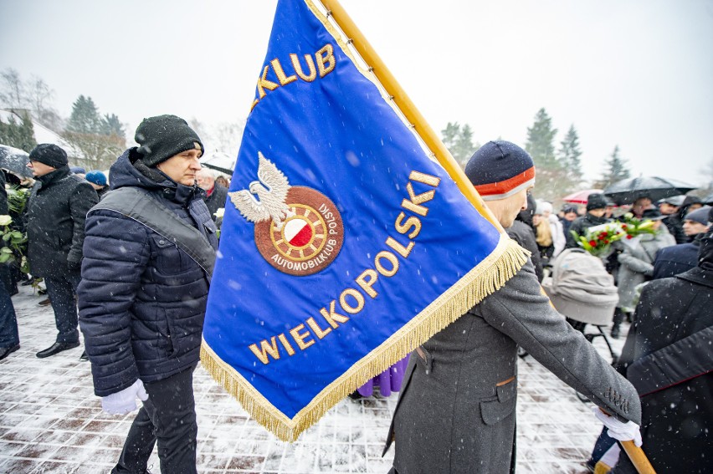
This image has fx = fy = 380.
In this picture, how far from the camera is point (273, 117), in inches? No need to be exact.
41 inches
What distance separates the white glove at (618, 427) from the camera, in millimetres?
1046 millimetres
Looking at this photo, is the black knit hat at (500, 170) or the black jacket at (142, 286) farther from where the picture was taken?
The black jacket
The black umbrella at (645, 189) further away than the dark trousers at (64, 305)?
Yes
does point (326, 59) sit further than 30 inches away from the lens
Yes
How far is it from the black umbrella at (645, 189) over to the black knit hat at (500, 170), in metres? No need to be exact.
3.91 metres
